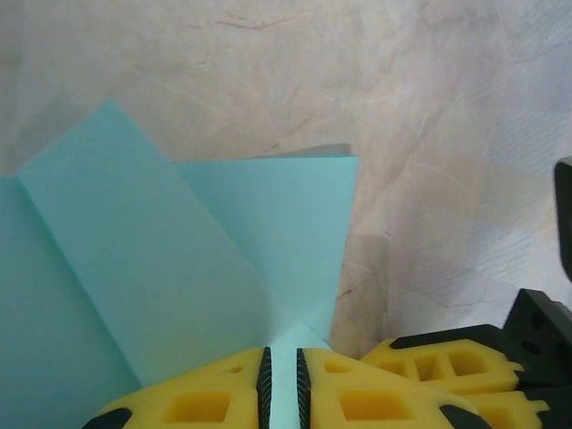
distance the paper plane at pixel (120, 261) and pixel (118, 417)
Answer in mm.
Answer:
25 mm
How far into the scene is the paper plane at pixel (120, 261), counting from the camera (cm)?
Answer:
6.6 cm
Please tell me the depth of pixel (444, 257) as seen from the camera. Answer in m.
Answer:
0.166 m
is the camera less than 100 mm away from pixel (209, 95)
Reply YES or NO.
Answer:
YES
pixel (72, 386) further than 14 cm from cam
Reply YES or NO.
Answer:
NO
